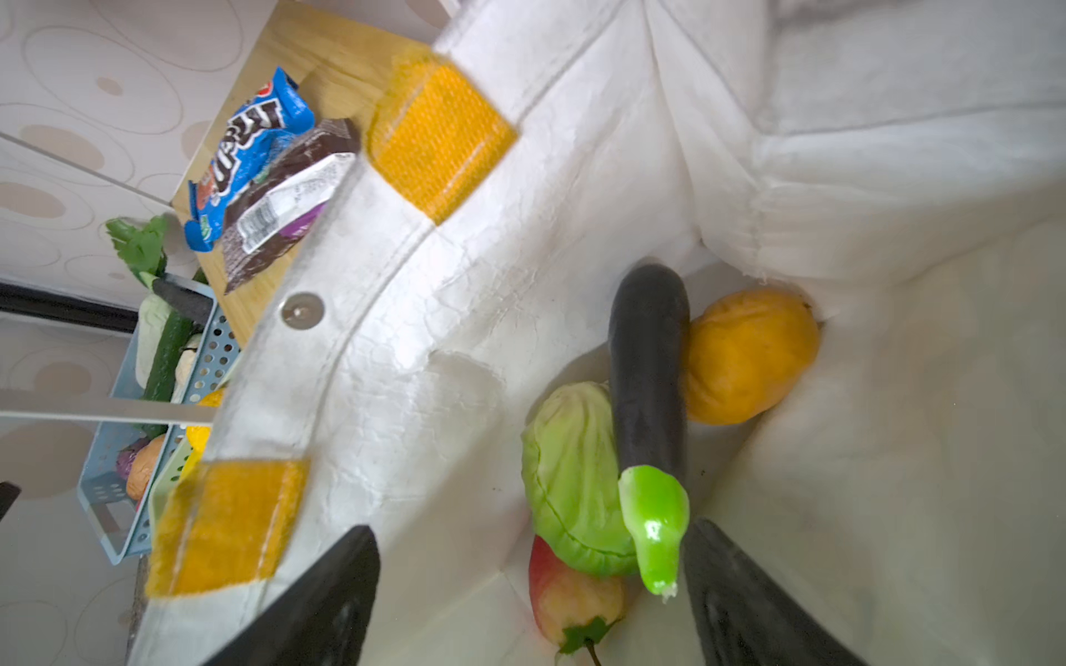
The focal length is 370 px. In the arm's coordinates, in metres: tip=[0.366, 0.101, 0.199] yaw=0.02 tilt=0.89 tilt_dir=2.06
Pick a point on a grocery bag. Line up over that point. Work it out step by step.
Grocery bag: pixel (865, 172)
Spot straight below the gripper: (615, 504)
Offset right in the image ≈ 0.087 m
Offset up in the image ≈ 0.079 m
Image right, in the arm's axes = (cos(yaw), sin(yaw)) = (cos(0.02), sin(0.02)) = (1.000, 0.020)
Image up, in the arm's axes = (-sin(yaw), cos(yaw)) = (-0.020, 1.000)
Move = offset right × image right + offset up × image up = 0.087 × (1.000, 0.020) + 0.079 × (-0.020, 1.000) = (0.085, 0.081) m
Target = tip + move = (0.366, 0.101) + (0.085, 0.081) = (0.451, 0.182) m
Distance to move = √(0.085² + 0.081²) = 0.117 m
Lined up before the move (within 0.02 m)? 0.117 ≥ 0.02, so no
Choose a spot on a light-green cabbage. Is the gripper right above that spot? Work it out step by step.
Light-green cabbage: pixel (568, 479)
Spot straight below the gripper: (615, 504)
Offset right in the image ≈ -0.027 m
Offset up in the image ≈ 0.009 m
Image right, in the arm's axes = (cos(yaw), sin(yaw)) = (cos(0.02), sin(0.02)) = (1.000, 0.020)
Image up, in the arm's axes = (-sin(yaw), cos(yaw)) = (-0.020, 1.000)
Move = offset right × image right + offset up × image up = -0.027 × (1.000, 0.020) + 0.009 × (-0.020, 1.000) = (-0.027, 0.008) m
Target = tip + move = (0.366, 0.101) + (-0.027, 0.008) = (0.339, 0.109) m
Distance to move = √((-0.027)² + 0.008²) = 0.028 m
Lined up (within 0.02 m)? 0.028 ≥ 0.02, so no
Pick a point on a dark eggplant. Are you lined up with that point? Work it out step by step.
Dark eggplant: pixel (648, 369)
Spot straight below the gripper: (615, 504)
Offset right in the image ≈ 0.016 m
Offset up in the image ≈ 0.057 m
Image right, in the arm's axes = (cos(yaw), sin(yaw)) = (cos(0.02), sin(0.02)) = (1.000, 0.020)
Image up, in the arm's axes = (-sin(yaw), cos(yaw)) = (-0.020, 1.000)
Move = offset right × image right + offset up × image up = 0.016 × (1.000, 0.020) + 0.057 × (-0.020, 1.000) = (0.015, 0.057) m
Target = tip + move = (0.366, 0.101) + (0.015, 0.057) = (0.381, 0.158) m
Distance to move = √(0.015² + 0.057²) = 0.059 m
Lined up (within 0.02 m)? 0.059 ≥ 0.02, so no
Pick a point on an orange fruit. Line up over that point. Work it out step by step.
Orange fruit: pixel (750, 357)
Spot straight below the gripper: (615, 504)
Offset right in the image ≈ 0.061 m
Offset up in the image ≈ 0.062 m
Image right, in the arm's axes = (cos(yaw), sin(yaw)) = (cos(0.02), sin(0.02)) = (1.000, 0.020)
Image up, in the arm's axes = (-sin(yaw), cos(yaw)) = (-0.020, 1.000)
Move = offset right × image right + offset up × image up = 0.061 × (1.000, 0.020) + 0.062 × (-0.020, 1.000) = (0.060, 0.063) m
Target = tip + move = (0.366, 0.101) + (0.060, 0.063) = (0.426, 0.164) m
Distance to move = √(0.060² + 0.063²) = 0.087 m
Lined up before the move (within 0.02 m)? 0.087 ≥ 0.02, so no
